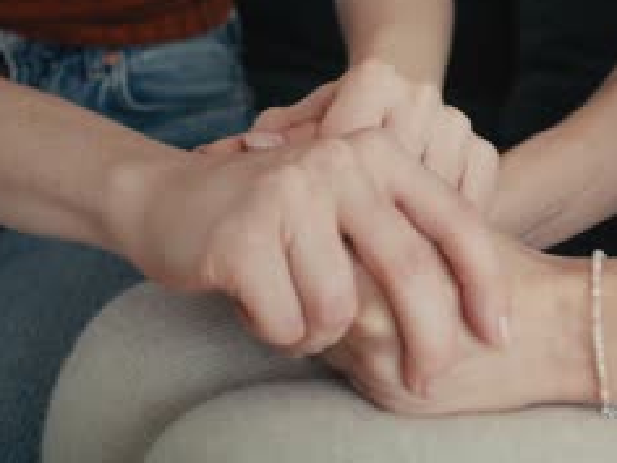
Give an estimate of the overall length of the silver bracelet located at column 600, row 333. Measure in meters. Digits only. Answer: 0.060
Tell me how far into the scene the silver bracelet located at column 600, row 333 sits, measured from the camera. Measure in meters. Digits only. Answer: 0.730
